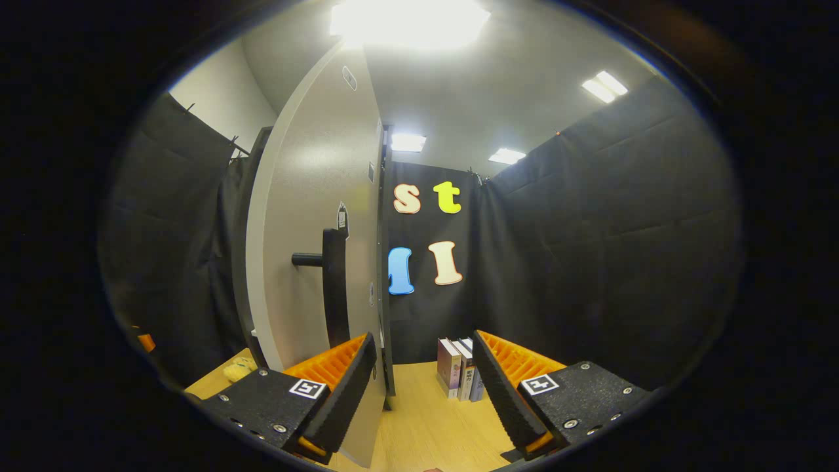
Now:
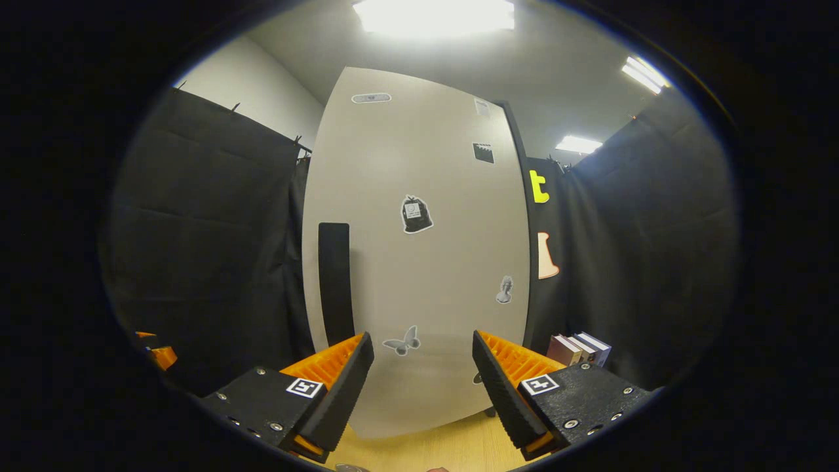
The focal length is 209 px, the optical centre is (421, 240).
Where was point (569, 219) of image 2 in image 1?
[478, 229]
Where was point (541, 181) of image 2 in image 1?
[455, 192]
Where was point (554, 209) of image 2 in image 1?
[465, 219]
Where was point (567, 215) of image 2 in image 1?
[477, 225]
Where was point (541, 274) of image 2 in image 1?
[441, 281]
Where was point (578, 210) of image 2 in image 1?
[487, 221]
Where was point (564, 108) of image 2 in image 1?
[503, 123]
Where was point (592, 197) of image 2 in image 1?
[502, 209]
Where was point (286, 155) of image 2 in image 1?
[221, 155]
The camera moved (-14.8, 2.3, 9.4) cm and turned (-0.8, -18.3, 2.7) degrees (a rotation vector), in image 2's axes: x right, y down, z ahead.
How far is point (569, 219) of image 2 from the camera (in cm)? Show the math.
In image 1: (478, 229)
Lens distortion: too large to triangulate
Depth by eye ≈ 105.3 cm
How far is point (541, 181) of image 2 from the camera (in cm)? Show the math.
In image 1: (455, 192)
Lens distortion: too large to triangulate
Depth by eye ≈ 118.9 cm
